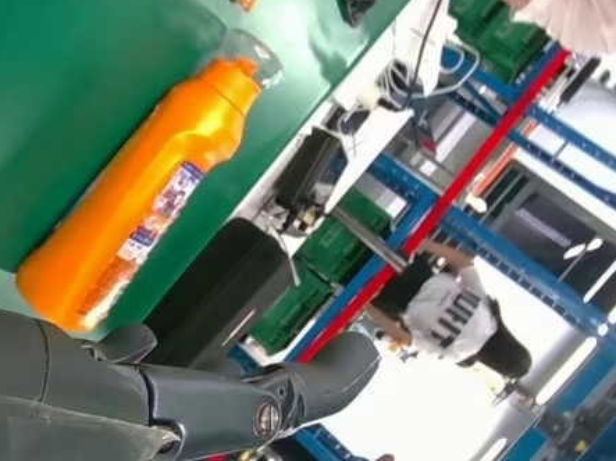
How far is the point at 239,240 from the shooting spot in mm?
875

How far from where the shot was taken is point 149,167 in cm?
47.6

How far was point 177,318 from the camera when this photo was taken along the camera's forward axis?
0.846m

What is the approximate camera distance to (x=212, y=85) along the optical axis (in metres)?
0.488

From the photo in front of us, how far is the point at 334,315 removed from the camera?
281.5 centimetres
